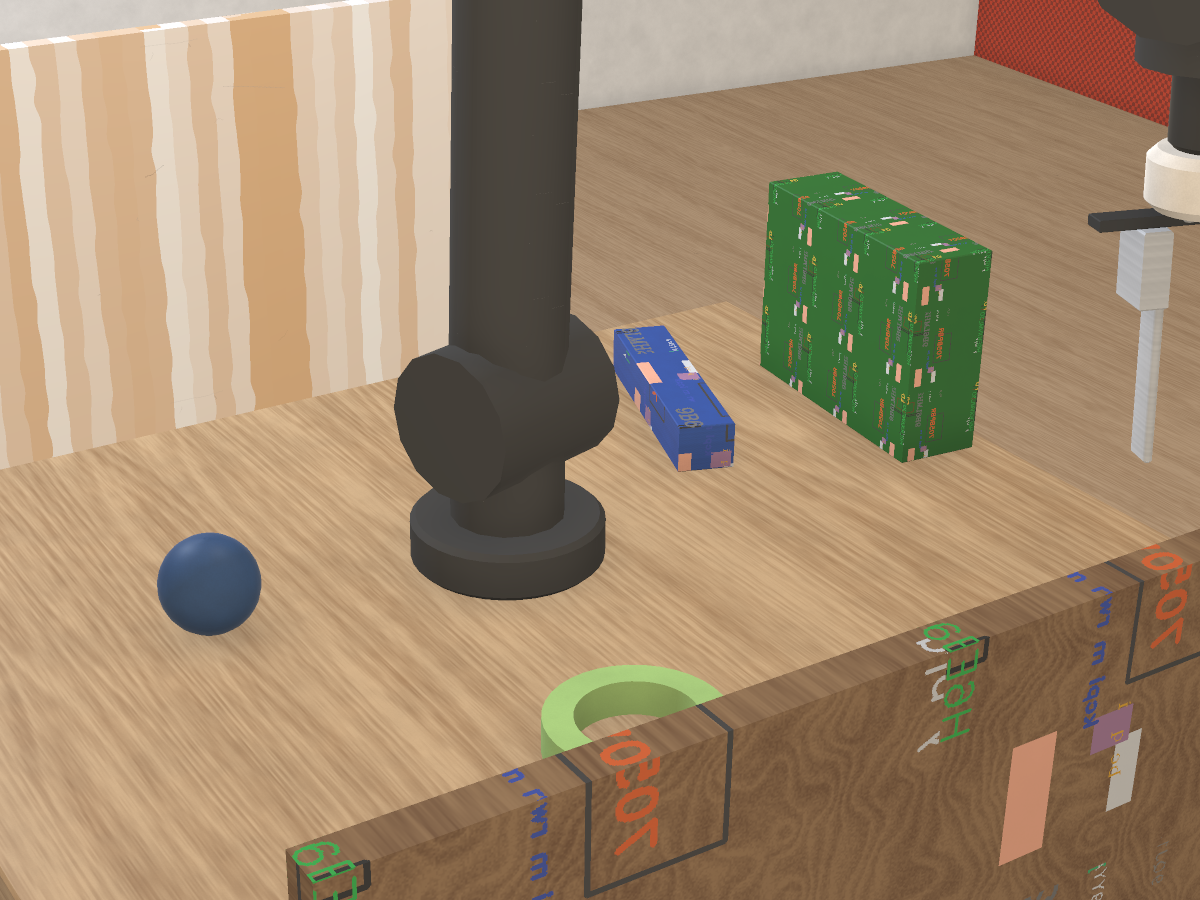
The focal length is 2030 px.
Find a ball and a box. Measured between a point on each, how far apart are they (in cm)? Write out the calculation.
Ball: at (209, 584), depth ~ 128.3 cm
Box: at (874, 313), depth ~ 156.5 cm
Offset in the image plane ~ 49.7 cm
Depth offset = 156.5 - 128.3 = 28.2 cm
Straight-line distance = sqrt(offset in the image plane**2 + depth offset**2) = sqrt(49.7**2 + 28.2**2) = 57.1 cm
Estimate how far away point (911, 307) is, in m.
1.518
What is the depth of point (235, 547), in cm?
130.4
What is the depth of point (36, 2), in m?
4.247
